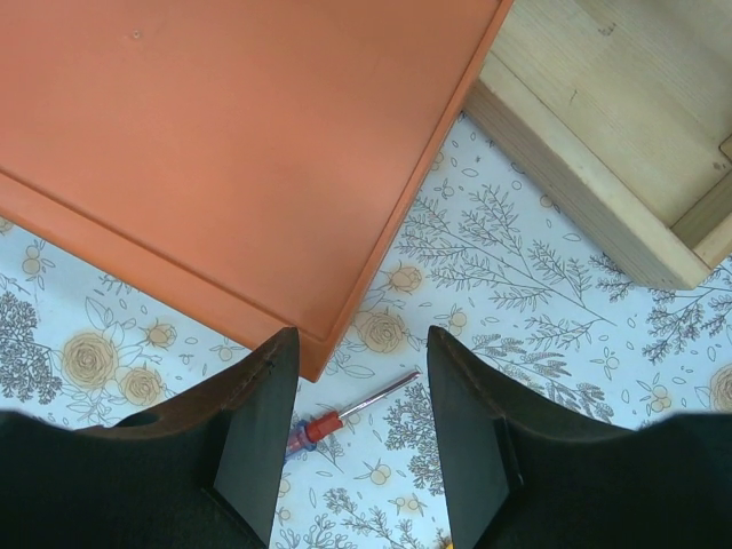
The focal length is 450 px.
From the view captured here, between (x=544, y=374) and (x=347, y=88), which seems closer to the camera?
(x=347, y=88)

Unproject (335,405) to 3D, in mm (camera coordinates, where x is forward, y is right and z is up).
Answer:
(306, -21, -86)

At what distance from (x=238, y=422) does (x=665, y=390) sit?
1.028ft

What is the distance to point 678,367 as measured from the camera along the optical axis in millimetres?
296

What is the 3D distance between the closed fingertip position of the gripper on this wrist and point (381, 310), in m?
0.154

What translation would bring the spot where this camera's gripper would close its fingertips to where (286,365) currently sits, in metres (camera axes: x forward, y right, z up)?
(-0.023, -0.021, -0.005)

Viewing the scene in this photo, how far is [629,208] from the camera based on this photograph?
244 millimetres

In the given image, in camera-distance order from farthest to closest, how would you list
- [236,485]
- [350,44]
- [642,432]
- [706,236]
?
1. [706,236]
2. [350,44]
3. [236,485]
4. [642,432]

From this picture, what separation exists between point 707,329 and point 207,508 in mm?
338

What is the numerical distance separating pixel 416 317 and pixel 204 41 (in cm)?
20.3

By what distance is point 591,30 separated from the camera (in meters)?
0.289

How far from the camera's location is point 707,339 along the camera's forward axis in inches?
11.61

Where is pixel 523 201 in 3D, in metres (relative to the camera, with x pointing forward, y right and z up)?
(0.298, 0.104, 0.052)

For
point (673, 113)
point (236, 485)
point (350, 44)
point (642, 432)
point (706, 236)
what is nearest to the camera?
point (642, 432)

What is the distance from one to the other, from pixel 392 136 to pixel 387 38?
3.5 cm

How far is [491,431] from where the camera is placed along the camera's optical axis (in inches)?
2.92

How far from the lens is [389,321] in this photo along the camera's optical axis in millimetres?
303

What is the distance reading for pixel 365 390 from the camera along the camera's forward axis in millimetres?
305

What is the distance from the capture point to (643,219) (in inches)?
9.60

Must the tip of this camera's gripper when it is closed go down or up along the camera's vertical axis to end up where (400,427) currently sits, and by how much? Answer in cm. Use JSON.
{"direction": "down", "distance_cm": 8.1}

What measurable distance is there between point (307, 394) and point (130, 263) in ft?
0.572

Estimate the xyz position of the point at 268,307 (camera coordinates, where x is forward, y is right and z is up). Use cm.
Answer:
(16.0, -3.5, -1.0)

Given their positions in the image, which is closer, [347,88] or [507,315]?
[347,88]

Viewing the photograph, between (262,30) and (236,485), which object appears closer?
(236,485)

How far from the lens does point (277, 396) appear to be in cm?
11.5

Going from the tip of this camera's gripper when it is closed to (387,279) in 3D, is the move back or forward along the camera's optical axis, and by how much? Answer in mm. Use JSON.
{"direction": "forward", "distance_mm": 153}

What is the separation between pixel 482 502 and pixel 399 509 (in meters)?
0.254
